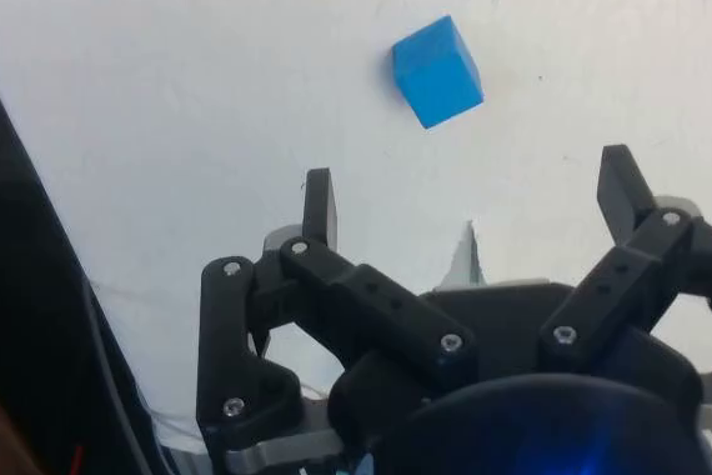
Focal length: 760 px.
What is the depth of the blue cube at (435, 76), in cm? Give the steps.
Real size ≈ 6.8 cm
Edge pixels: (413, 33), (455, 115)
Size in the image = √((455 − 413)² + (115 − 33)²) = 92 px
Depth = focal length × real size ÷ size in the image = 760 × 6.8 ÷ 92 = 56.2 cm
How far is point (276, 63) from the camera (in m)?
0.59
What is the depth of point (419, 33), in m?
0.56
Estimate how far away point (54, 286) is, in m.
1.43
